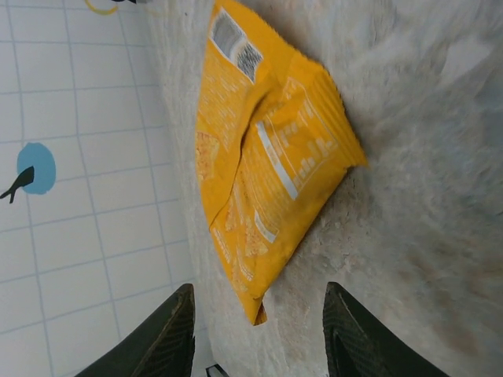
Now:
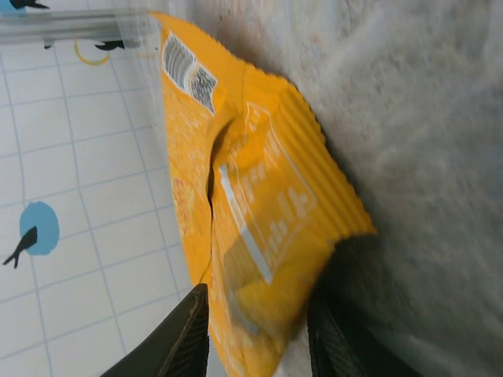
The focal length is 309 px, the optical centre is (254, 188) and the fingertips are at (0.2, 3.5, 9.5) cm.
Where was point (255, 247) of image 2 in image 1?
[286, 177]
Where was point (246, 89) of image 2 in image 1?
[290, 68]
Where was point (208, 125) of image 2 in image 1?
[247, 90]
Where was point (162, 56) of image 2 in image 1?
[210, 27]
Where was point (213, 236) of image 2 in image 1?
[237, 178]
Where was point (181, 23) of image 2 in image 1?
[236, 5]
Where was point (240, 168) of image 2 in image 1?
[275, 124]
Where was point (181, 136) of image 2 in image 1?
[216, 96]
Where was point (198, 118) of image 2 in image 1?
[236, 83]
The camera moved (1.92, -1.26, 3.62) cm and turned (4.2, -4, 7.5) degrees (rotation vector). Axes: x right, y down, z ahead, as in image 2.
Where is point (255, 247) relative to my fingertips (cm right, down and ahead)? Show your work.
In image 1: (286, 177)
Lens distortion: small
Without the rotation = (286, 177) rotated by (-4.2, 4, -7.5) degrees = (308, 194)
Parallax in x = 308 - 255 = 53 px
Pixels from centre = 308 - 254 = 54 px
Depth = (focal length × move right - pixels from centre × move ahead) / parallax = (309 × 1.92 - 54 × 3.62) / 53 = (593.28 - 195.48) / 53 = 397.8 / 53 = 7.5 cm
Right of the camera = (x - centre x) × depth / focal length = (255 - 254) × 7.5 / 309 = 0.0 cm
Down from the camera = (y - centre y) × depth / focal length = (247 - 188) × 7.5 / 309 = 1.4 cm
Offset = (right, down, depth) - fingertips = (0.0, 1.4, 7.5) - (0.2, 3.5, 9.5) = (-0.2, -2.1, -2.0) cm
Between the fingers? no
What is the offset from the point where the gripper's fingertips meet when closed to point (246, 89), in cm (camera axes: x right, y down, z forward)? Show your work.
In image 1: (290, 68)
Lens distortion: small
Without the rotation = (290, 68) rotated by (-4.2, 4, -7.5) degrees = (296, 87)
Parallax in x = 296 - 246 = 50 px
Pixels from centre = 296 - 254 = 42 px
Depth = (focal length × move right - pixels from centre × move ahead) / parallax = (309 × 1.92 - 42 × 3.62) / 50 = (593.28 - 152.04) / 50 = 441.24 / 50 = 8.8 cm
Right of the camera = (x - centre x) × depth / focal length = (246 - 254) × 8.8 / 309 = -0.2 cm
Down from the camera = (y - centre y) × depth / focal length = (89 - 188) × 8.8 / 309 = -2.8 cm
Offset = (right, down, depth) - fingertips = (-0.2, -2.8, 8.8) - (0.2, 3.5, 9.5) = (-0.4, -6.3, -0.7) cm
Between the fingers? no
